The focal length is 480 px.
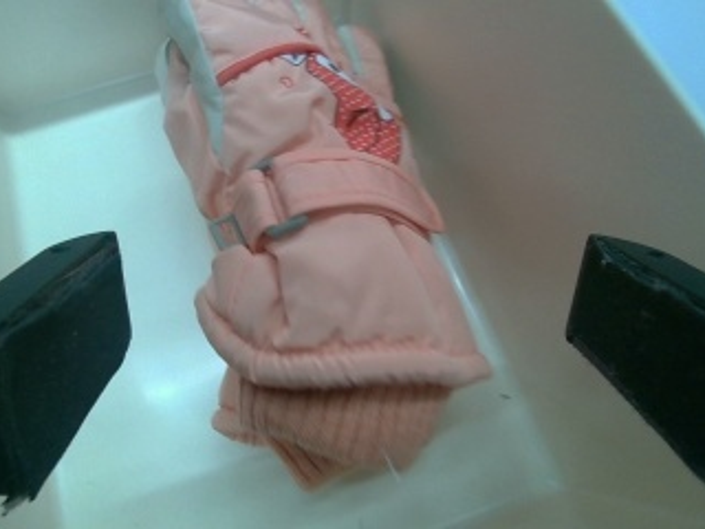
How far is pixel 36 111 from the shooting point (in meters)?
0.250

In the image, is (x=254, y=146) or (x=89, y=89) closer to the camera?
(x=254, y=146)

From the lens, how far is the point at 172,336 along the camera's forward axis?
21.5 centimetres

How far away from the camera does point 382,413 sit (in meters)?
0.147

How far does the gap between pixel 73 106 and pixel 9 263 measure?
95mm

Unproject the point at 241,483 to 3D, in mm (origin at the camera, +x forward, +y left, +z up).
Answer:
(196, 47, -92)

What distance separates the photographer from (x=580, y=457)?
0.200 m

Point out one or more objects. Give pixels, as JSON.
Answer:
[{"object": "padded salmon-pink winter glove", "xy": [324, 254]}]

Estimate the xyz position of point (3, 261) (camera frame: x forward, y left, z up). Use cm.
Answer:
(21.2, 16.4, 0.2)

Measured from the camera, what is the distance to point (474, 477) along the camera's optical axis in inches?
8.09

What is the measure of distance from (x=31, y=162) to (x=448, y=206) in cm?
21.6

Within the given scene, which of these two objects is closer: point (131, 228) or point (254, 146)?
point (254, 146)

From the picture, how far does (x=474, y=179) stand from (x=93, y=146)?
0.642 ft

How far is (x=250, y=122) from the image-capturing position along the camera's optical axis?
172mm

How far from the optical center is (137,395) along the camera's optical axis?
0.204m

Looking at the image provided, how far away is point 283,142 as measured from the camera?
169 mm

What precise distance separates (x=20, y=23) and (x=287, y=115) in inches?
6.42
